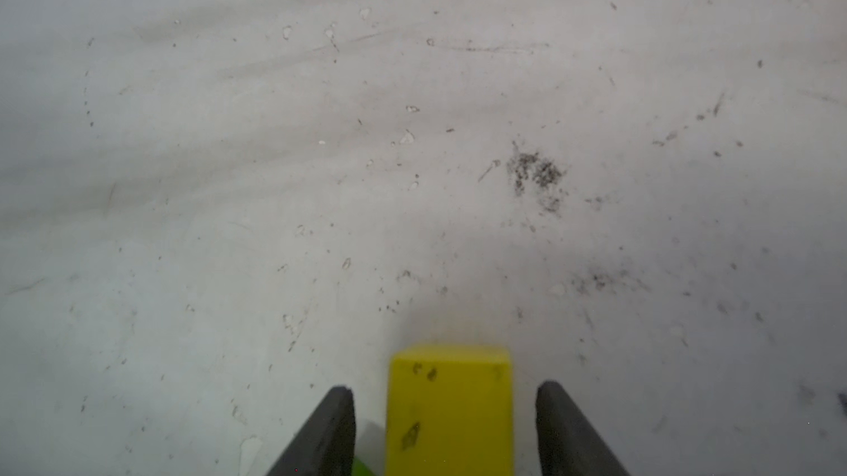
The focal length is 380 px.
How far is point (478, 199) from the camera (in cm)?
12.6
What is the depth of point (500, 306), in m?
0.117
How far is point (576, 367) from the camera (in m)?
0.110
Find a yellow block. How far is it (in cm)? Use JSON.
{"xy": [449, 472], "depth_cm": 8.3}
